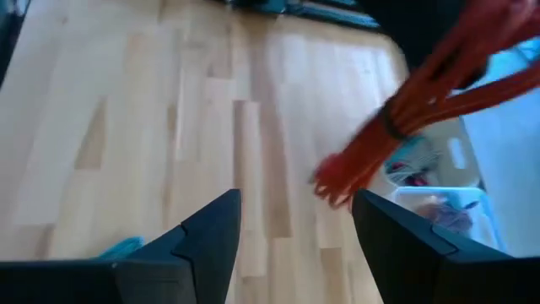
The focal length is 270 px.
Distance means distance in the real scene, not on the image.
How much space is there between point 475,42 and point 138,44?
49.3 centimetres

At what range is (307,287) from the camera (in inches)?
15.63

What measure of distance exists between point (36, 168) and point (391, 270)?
1.432ft

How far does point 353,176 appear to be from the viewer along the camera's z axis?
0.147 m

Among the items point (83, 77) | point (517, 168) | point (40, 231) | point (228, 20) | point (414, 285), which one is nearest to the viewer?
point (414, 285)

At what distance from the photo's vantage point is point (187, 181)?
400 mm

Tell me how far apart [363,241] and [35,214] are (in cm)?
40.5

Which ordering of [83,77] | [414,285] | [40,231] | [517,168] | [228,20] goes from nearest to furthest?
[414,285] → [40,231] → [83,77] → [228,20] → [517,168]

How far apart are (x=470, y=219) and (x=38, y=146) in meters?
0.674

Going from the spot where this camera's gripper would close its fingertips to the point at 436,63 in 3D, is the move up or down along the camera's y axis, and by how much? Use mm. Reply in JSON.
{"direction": "up", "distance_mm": 50}

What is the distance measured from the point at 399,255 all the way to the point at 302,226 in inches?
14.36

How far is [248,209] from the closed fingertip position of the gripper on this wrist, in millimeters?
315

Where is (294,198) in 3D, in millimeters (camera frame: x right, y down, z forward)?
(30, 73, 441)

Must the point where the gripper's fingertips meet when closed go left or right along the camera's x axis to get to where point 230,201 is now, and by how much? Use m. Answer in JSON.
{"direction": "left", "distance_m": 0.025}

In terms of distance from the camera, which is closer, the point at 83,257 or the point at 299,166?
the point at 83,257

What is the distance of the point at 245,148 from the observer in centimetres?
44.6

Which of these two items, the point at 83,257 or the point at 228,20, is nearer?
the point at 83,257

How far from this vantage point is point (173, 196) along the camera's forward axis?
38.7cm

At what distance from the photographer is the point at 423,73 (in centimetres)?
10.0

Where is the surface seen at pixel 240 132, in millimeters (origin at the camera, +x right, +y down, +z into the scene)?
(-57, -34, 454)

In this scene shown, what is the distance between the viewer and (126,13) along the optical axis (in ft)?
1.538

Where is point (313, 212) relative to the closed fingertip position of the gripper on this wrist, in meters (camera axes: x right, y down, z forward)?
(0.051, 0.078, 0.333)

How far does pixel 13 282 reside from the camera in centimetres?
3.5

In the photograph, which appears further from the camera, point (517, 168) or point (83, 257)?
point (517, 168)

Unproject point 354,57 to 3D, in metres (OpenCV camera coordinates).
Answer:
(0.175, -0.211, 0.600)

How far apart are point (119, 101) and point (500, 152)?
2.430 meters

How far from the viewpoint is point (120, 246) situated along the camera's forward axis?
33.6 cm
